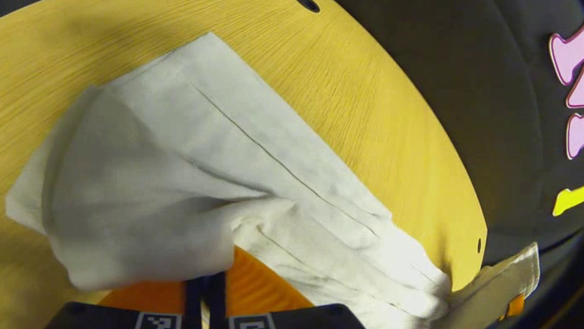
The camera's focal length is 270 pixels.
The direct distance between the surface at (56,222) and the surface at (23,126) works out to 6.5 centimetres.
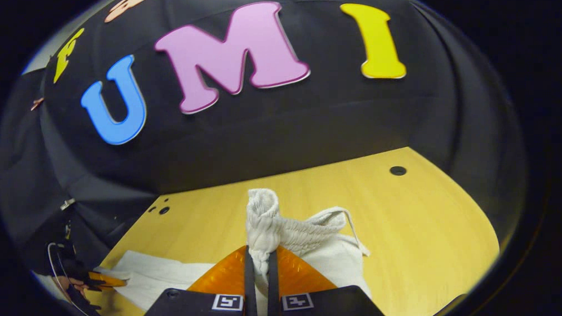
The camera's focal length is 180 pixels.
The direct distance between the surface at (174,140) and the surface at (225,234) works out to 35.9 centimetres.
